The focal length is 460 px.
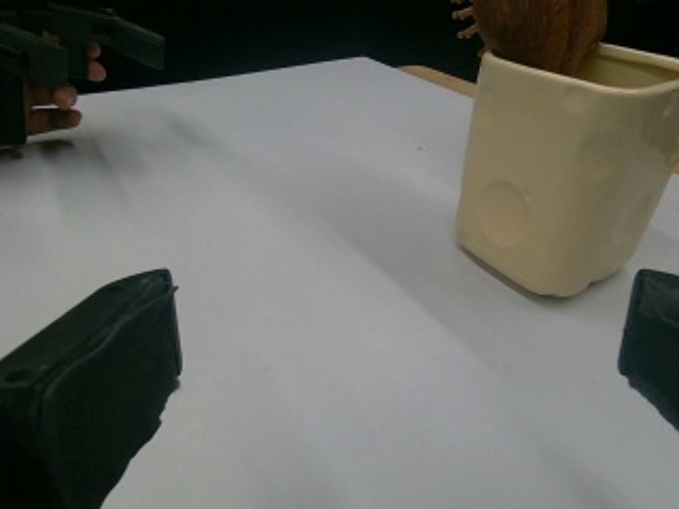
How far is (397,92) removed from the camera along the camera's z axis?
52.9 cm

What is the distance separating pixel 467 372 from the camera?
19.9 cm

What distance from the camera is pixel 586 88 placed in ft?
0.569

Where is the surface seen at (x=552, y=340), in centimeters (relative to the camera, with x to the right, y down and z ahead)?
(10.1, 4.1, 21.3)

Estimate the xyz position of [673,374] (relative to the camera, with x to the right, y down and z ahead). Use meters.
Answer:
(0.054, 0.019, 0.072)

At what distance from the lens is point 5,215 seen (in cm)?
31.0

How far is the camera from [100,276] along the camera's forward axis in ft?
0.841

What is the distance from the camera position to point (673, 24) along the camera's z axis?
1574 millimetres

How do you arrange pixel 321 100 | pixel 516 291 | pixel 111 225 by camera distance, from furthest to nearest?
pixel 321 100 > pixel 111 225 > pixel 516 291

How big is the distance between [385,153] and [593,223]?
0.215m

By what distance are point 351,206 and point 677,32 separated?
1889 mm

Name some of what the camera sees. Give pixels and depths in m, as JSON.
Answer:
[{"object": "brush", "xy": [535, 32], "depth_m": 0.206}, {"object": "cup", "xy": [573, 172], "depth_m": 0.190}]

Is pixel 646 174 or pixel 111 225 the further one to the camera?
pixel 111 225

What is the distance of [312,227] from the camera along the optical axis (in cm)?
29.6

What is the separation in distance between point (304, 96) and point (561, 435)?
1.426 ft

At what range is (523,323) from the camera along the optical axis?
222 millimetres

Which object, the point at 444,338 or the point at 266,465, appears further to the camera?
the point at 444,338

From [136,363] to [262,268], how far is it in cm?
18.9
